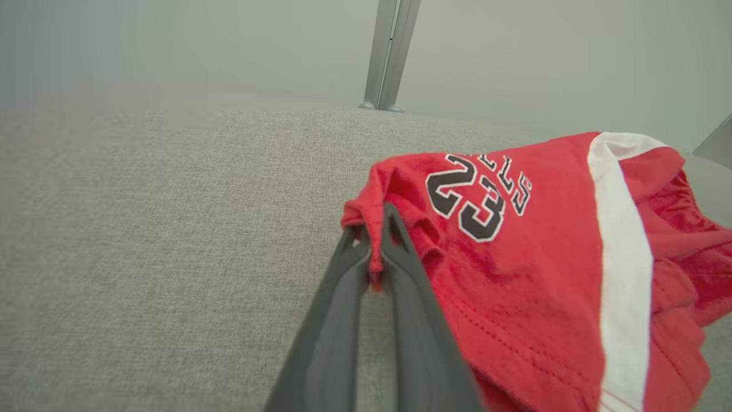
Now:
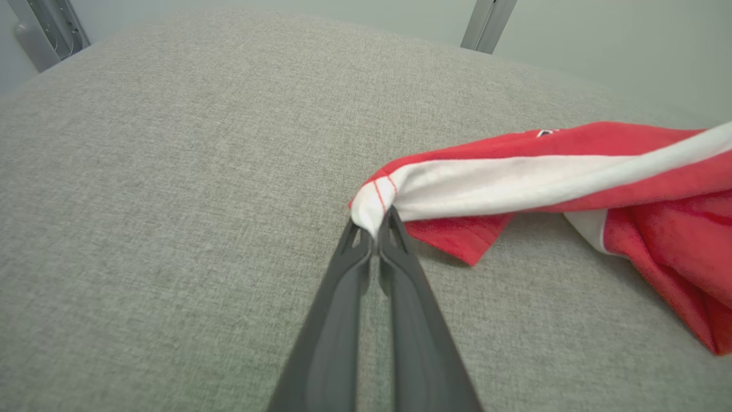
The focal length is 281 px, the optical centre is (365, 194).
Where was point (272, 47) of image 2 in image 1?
[99, 152]
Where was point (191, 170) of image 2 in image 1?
out of view
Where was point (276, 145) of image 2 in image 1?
[56, 315]
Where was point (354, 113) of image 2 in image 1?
[176, 239]
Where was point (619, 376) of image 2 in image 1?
out of view
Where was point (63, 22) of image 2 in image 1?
out of view
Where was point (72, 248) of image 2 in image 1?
out of view
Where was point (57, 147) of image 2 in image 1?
out of view
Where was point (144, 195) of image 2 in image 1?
out of view
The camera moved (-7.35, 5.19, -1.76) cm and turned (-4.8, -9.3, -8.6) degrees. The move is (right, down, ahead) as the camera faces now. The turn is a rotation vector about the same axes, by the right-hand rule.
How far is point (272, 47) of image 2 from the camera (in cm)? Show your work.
In image 1: (99, 152)
Lens distortion: too large to triangulate
Estimated depth ~ 24.1 cm
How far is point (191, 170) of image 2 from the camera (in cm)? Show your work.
In image 1: out of view, so can't triangulate
Estimated depth ~ 14.2 cm
